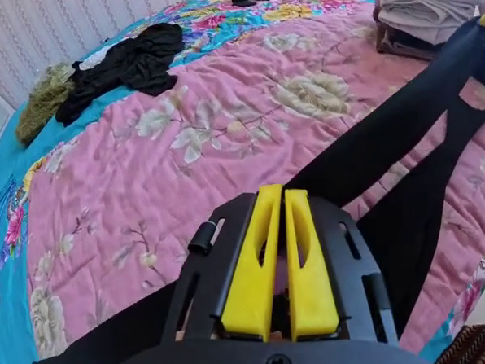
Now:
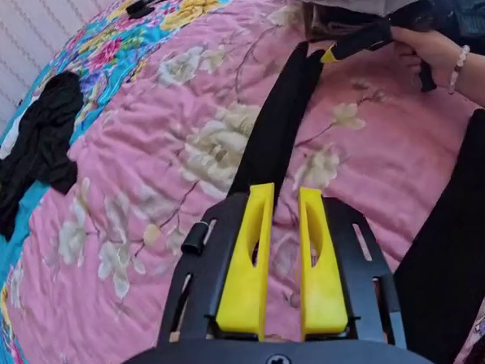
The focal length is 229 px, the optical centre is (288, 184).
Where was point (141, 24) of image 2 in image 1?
[244, 10]
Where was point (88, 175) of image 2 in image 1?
[187, 84]
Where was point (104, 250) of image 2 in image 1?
[184, 132]
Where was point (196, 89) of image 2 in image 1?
[291, 57]
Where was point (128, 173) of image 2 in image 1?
[227, 89]
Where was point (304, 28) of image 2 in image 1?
[376, 43]
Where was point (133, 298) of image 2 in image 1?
[200, 164]
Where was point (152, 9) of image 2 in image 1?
[254, 3]
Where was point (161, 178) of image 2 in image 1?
[253, 97]
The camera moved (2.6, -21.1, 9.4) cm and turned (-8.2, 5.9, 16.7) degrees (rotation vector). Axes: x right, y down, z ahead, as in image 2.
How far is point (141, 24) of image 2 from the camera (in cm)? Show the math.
Match in image 1: (244, 10)
Lens distortion: too large to triangulate
Estimated depth ≈ 62.3 cm
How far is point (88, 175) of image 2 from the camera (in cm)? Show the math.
Match in image 1: (187, 84)
Lens distortion: too large to triangulate
Estimated depth ≈ 36.0 cm
